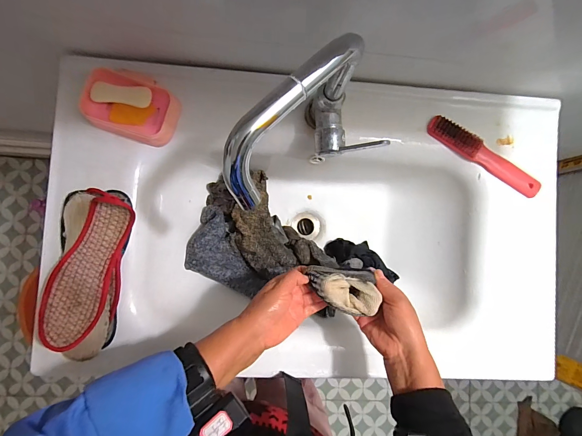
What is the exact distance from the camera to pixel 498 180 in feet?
1.61

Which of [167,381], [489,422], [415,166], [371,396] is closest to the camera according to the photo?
[167,381]

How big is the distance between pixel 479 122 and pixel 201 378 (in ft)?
1.80

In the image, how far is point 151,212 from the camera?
48.4cm

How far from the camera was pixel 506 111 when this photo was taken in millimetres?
492

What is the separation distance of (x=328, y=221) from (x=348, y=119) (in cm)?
20.5

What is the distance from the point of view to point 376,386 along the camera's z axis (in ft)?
1.50

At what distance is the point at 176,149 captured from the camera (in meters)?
0.50

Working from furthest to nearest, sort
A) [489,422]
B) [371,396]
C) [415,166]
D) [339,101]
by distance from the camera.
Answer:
[489,422]
[415,166]
[371,396]
[339,101]

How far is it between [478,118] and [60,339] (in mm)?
703

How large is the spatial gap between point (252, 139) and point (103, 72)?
0.33 m

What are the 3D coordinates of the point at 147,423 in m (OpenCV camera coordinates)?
(-0.126, 0.179, 0.261)

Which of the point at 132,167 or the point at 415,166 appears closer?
the point at 132,167

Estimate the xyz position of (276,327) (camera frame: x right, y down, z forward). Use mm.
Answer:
(-17, 132, 361)

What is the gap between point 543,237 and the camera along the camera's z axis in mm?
497

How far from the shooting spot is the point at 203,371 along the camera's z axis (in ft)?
0.99

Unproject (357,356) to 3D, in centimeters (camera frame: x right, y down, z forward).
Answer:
(10.5, 21.8, 47.3)

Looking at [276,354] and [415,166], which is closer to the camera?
[276,354]

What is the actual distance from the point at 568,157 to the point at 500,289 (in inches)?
23.26

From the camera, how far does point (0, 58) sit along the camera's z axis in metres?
1.30

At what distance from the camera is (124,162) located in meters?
0.46

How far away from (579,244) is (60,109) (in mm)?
1103

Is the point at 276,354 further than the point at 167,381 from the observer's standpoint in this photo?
Yes
